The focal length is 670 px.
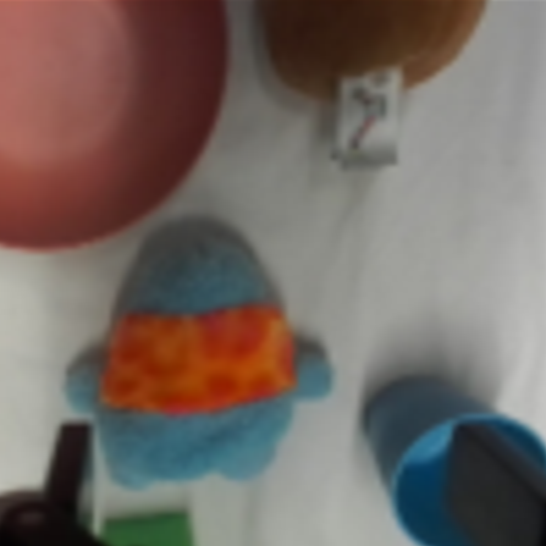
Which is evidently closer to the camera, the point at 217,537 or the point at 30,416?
the point at 30,416

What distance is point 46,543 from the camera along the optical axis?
9.2cm

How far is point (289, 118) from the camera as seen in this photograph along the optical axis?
37.6cm

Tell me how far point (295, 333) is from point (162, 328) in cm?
10.0

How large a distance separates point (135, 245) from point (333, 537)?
0.227m

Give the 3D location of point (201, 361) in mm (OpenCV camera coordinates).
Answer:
(-35, 43, 323)

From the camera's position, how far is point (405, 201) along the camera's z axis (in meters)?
0.393

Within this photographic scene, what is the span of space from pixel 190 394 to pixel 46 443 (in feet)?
0.415

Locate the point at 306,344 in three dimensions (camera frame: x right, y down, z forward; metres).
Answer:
(0.019, 0.043, 0.401)

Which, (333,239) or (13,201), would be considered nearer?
(13,201)

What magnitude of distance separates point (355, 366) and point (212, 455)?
0.380 ft

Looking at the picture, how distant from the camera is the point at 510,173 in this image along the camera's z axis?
399mm

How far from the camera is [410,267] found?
40.1 cm

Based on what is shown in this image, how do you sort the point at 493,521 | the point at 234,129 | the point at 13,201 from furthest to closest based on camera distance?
the point at 234,129 > the point at 13,201 > the point at 493,521

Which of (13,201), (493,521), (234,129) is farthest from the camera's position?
(234,129)

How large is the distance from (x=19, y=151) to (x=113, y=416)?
152 millimetres

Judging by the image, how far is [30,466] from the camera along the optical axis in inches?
15.32

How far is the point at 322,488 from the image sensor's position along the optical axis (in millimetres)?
419

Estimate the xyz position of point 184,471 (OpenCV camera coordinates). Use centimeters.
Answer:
(-4.4, 10.1, 32.9)

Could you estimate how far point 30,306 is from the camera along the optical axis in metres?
0.372

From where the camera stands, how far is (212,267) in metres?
0.334

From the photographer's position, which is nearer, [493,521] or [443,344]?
[493,521]

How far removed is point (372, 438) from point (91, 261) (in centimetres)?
19.2
